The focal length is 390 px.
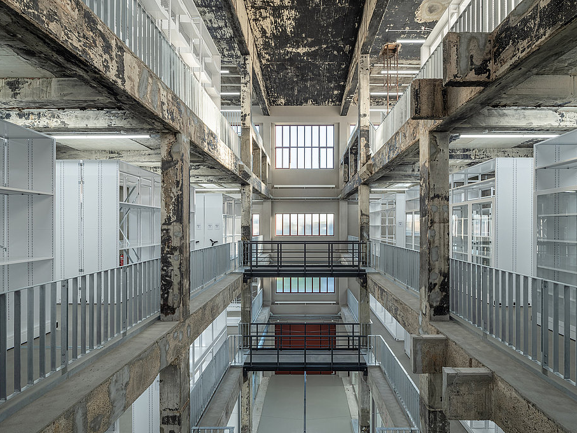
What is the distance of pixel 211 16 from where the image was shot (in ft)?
34.6

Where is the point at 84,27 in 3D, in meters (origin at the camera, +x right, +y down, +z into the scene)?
(-1.72, -1.60, 3.33)

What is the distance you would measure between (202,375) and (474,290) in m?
6.80

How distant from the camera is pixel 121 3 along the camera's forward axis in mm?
4255

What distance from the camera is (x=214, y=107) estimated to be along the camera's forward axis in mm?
8851

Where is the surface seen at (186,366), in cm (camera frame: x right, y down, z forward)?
(-165, 244, 636)

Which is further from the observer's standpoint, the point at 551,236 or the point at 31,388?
the point at 551,236

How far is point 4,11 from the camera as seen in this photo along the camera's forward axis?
252cm

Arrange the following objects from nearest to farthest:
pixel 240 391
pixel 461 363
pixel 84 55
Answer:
1. pixel 84 55
2. pixel 461 363
3. pixel 240 391

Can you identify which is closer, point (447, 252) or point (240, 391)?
point (447, 252)

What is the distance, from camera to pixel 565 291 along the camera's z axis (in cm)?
351

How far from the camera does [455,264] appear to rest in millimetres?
6045

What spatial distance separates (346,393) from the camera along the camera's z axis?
1650cm

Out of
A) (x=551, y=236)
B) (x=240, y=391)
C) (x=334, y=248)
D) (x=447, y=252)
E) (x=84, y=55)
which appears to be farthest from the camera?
(x=334, y=248)

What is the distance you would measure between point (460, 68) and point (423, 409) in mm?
4942

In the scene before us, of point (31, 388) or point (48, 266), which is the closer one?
point (31, 388)

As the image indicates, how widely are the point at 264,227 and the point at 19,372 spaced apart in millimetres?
19860

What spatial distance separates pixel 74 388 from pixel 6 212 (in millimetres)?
3803

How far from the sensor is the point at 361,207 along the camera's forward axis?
13.4 metres

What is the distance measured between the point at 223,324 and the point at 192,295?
9.34 metres

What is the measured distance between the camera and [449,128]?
564cm

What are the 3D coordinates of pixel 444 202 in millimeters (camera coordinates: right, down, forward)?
(2414, -211, 5862)

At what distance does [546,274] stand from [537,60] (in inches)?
220
